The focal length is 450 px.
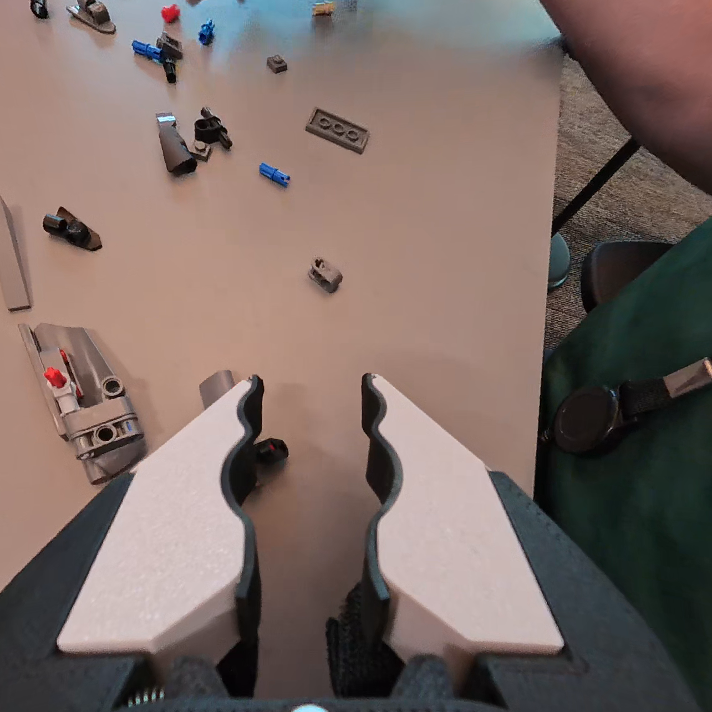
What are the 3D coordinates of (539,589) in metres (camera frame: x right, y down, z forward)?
(0.028, 0.037, 0.067)

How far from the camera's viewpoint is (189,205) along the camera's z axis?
0.711 feet

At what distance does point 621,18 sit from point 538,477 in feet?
0.919

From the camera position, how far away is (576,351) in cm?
24.9

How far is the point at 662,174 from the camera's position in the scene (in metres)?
1.667

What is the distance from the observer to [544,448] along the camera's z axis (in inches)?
8.79

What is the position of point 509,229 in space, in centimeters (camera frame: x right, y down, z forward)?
(8.0, -6.2, 26.6)

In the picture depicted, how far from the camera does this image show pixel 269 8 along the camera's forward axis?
11.61 inches

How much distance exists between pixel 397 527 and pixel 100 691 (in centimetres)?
5.1

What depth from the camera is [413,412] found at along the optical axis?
114mm

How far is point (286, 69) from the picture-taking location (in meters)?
0.274

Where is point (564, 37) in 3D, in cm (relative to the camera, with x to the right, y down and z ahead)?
(13.4, -20.2, 35.2)

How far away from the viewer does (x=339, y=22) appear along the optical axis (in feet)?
1.003

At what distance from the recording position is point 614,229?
4.940 feet
